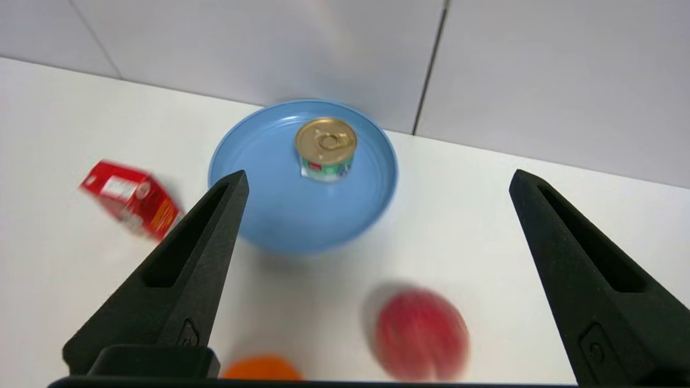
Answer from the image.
Edge to edge, the small metal can spans 6.3cm.
For the orange versus the small metal can, closer to the camera is the orange.
From the lens, the light-blue plate is about 36.9cm away.
